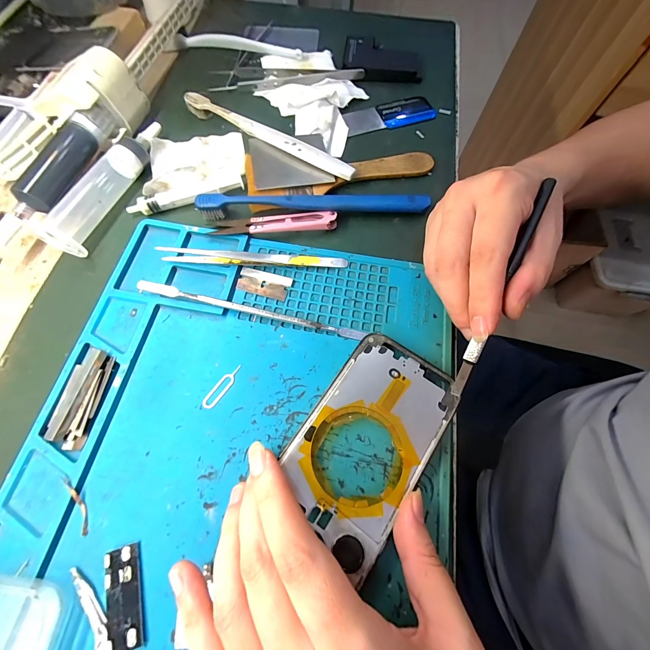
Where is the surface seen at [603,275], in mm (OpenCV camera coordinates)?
(827, -146, 902)

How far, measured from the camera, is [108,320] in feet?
0.685

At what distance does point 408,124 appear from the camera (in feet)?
0.962

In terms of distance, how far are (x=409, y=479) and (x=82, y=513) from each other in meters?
0.183

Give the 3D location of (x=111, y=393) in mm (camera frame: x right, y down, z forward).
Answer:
(-133, 43, 187)

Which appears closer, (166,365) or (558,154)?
(166,365)

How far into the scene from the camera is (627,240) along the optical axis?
958mm

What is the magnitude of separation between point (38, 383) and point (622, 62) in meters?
0.807

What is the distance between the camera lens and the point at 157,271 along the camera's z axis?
0.745ft

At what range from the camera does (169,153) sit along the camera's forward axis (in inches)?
10.71

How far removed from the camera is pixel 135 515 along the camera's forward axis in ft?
0.549

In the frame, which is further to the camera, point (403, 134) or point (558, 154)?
point (403, 134)

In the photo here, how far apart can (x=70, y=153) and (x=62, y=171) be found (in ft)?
0.054

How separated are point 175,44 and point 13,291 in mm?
307

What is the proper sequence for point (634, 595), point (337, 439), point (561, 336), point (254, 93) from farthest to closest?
point (561, 336) > point (254, 93) > point (634, 595) > point (337, 439)

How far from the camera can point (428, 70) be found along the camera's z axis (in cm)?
31.7

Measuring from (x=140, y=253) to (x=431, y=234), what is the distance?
21.9cm

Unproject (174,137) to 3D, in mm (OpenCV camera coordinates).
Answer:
(-145, -181, 290)

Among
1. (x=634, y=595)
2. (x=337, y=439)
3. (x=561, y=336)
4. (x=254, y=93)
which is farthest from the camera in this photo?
(x=561, y=336)

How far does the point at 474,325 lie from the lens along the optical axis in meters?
0.178

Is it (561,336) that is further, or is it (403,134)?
(561,336)

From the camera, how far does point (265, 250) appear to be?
0.778 ft

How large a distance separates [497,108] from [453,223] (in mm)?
1031
